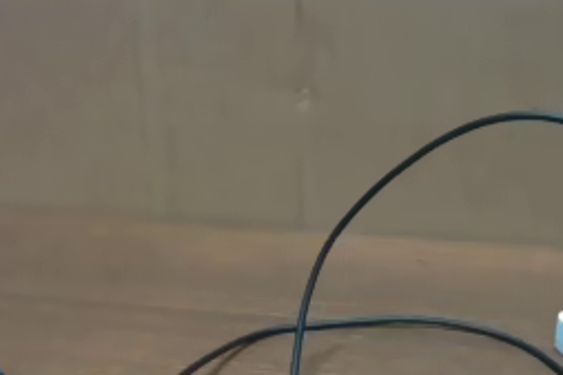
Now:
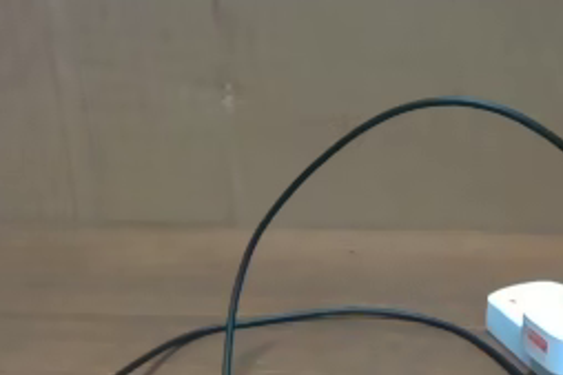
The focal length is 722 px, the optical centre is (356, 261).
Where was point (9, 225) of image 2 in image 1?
[87, 215]
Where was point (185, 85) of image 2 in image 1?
[264, 87]
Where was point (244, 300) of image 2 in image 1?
[315, 303]
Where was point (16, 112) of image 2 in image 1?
[100, 106]
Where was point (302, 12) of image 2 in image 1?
[384, 19]
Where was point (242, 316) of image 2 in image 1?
[312, 318]
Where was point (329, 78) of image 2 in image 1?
[406, 86]
